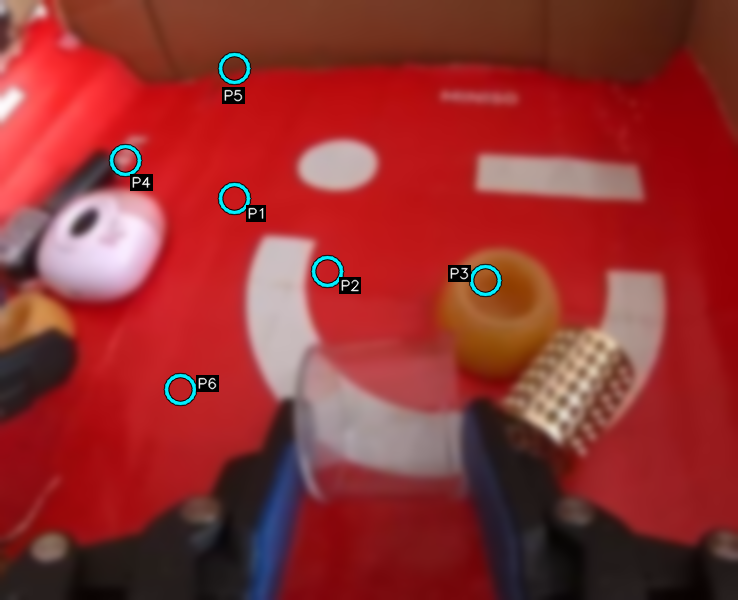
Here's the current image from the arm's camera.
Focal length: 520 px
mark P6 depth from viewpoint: 0.15 m.
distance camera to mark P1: 0.20 m.
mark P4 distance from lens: 0.23 m.
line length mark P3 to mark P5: 0.21 m.
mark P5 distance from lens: 0.26 m.
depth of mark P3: 0.14 m.
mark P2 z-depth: 0.17 m.
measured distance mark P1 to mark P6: 0.08 m.
